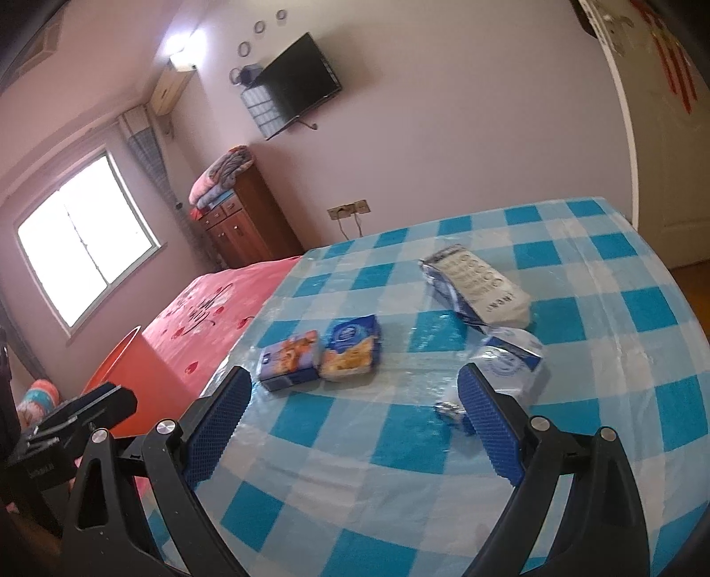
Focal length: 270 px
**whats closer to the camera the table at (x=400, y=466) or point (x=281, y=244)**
The table at (x=400, y=466)

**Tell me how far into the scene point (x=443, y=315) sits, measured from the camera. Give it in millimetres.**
274mm

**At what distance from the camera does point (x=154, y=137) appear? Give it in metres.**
1.930m

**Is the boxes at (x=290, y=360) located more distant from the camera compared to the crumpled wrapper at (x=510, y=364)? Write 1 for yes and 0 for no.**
1

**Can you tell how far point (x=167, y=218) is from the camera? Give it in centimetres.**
231.1cm

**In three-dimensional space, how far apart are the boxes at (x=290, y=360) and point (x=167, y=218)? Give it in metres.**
2.946m

